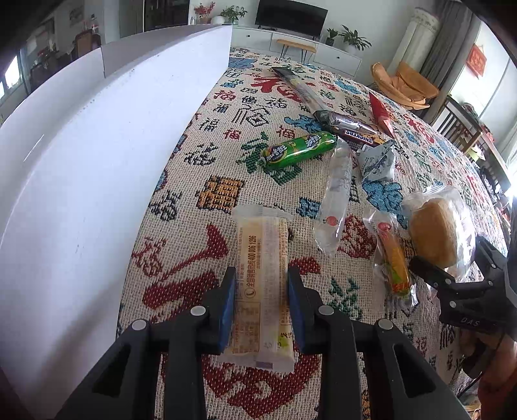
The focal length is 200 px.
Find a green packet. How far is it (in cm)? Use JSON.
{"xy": [286, 153], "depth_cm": 16.3}
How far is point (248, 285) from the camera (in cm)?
10.6
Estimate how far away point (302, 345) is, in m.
0.066
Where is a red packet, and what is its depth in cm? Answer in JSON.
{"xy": [381, 115], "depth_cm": 26.9}
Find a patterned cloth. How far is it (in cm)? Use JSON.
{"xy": [185, 247], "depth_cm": 12.9}
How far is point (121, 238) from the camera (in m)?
0.101
